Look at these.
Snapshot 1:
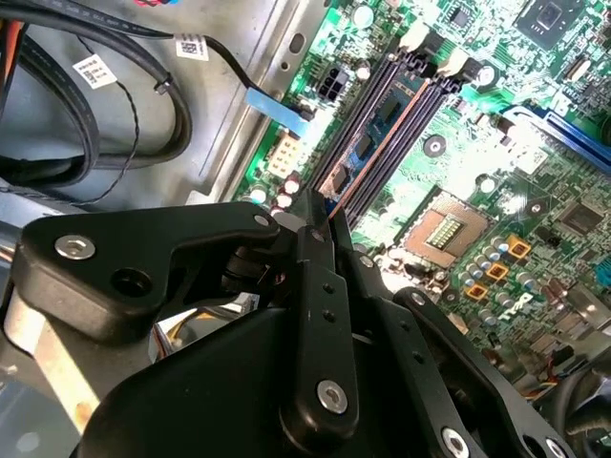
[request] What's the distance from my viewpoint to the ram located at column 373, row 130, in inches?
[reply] It's about 7.3 inches away.
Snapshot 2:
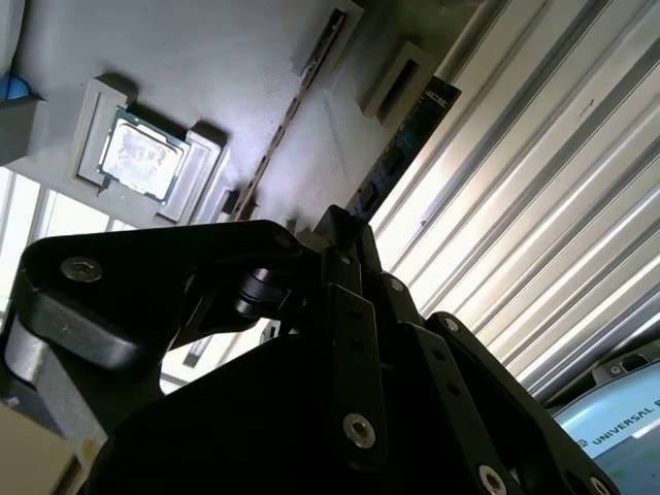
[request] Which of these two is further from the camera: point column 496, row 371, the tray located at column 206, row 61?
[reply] The tray located at column 206, row 61 lies farther out.
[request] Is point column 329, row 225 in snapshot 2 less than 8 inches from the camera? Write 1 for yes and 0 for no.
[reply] 1
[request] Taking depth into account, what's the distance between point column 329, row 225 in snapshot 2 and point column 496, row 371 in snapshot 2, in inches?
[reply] It comes to 2.7 inches.
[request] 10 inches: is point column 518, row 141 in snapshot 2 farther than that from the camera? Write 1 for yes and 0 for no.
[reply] 0
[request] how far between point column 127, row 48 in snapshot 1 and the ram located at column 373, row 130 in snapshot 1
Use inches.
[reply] The distance is about 4.6 inches.
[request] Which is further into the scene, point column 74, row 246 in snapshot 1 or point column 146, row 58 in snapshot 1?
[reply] Point column 146, row 58 in snapshot 1 is deeper.
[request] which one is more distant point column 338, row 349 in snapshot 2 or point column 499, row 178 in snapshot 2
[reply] Point column 499, row 178 in snapshot 2 is further.
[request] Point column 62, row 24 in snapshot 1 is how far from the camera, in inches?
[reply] About 5.8 inches.
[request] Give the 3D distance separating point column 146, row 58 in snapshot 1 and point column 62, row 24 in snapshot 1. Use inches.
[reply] 1.3 inches
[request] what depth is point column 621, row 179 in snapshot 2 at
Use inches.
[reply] About 8.9 inches from the camera.
